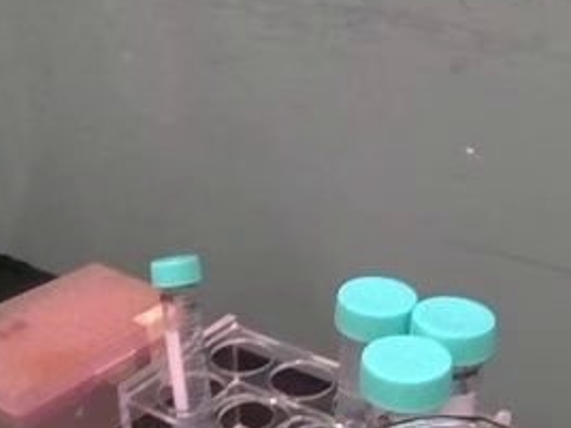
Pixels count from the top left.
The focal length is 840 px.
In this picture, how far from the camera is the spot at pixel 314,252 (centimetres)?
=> 84.5
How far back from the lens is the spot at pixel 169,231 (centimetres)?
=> 96.6
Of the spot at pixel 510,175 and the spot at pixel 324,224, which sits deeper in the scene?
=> spot at pixel 324,224
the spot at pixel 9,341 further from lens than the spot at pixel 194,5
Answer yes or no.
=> no
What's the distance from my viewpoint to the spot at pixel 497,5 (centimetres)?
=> 64.2
